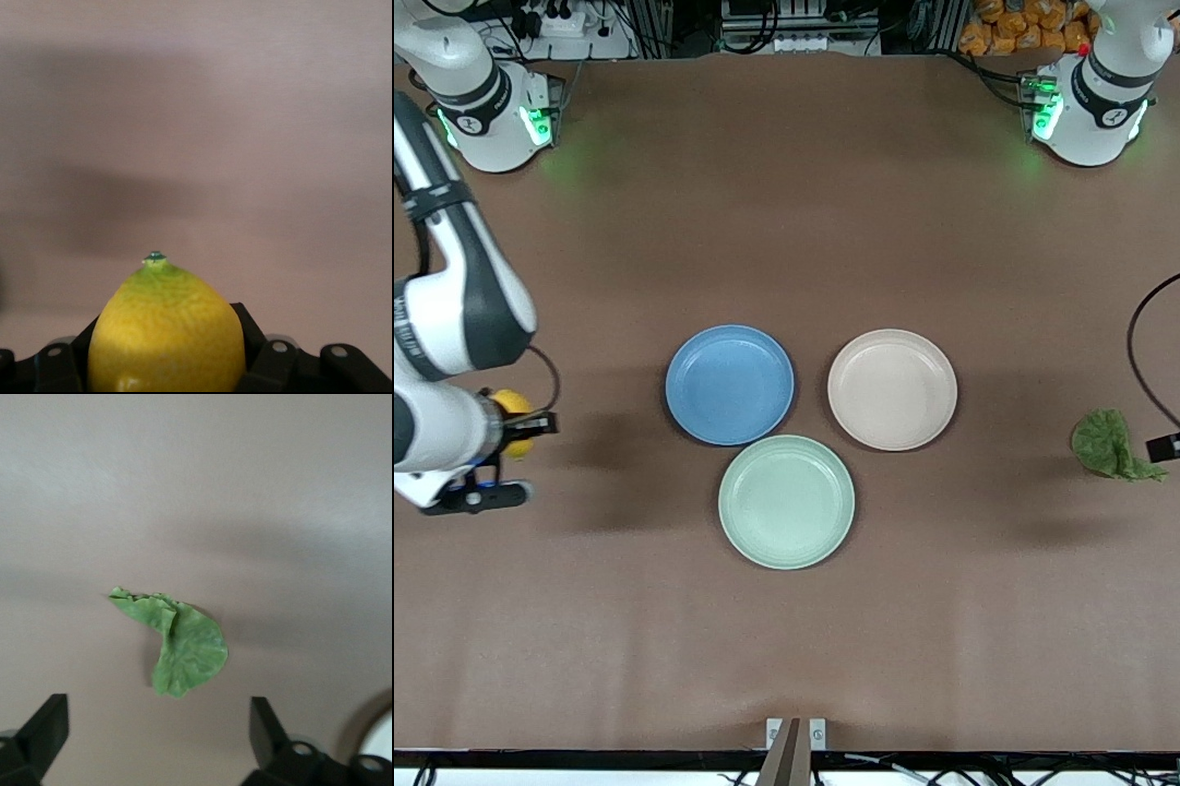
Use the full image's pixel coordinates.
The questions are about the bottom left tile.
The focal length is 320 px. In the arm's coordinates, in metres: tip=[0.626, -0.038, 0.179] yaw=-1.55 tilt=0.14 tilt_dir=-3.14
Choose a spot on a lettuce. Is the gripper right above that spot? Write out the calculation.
Lettuce: pixel (182, 643)
Where the gripper would land: (169, 617)
Error right in the image ≈ 0.013 m
Error up in the image ≈ -0.033 m
Image right, in the arm's axes = (cos(yaw), sin(yaw)) = (cos(-1.55), sin(-1.55)) = (0.021, -1.000)
Image up, in the arm's axes = (-sin(yaw), cos(yaw)) = (1.000, 0.021)
Move = error right × image right + error up × image up = 0.013 × (0.021, -1.000) + (-0.033) × (1.000, 0.021) = (-0.033, -0.014) m
New position = tip + move = (0.626, -0.038) + (-0.033, -0.014) = (0.593, -0.052) m
Length of the move = √((-0.033)² + (-0.014)²) = 0.036 m
Lined up (within 0.02 m)? 0.036 ≥ 0.02, so no
